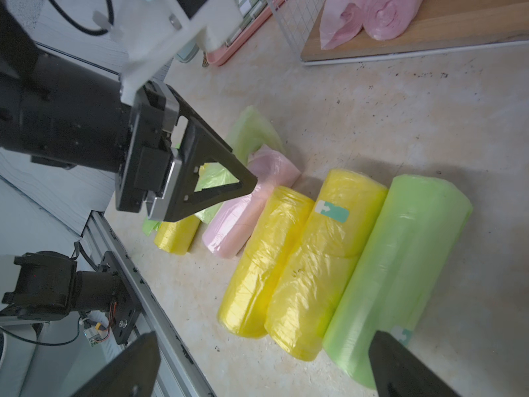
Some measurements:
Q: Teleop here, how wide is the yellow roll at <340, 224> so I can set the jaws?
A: About 4.6 centimeters, judging by the image.
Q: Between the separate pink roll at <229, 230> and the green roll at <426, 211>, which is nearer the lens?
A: The green roll sits closer.
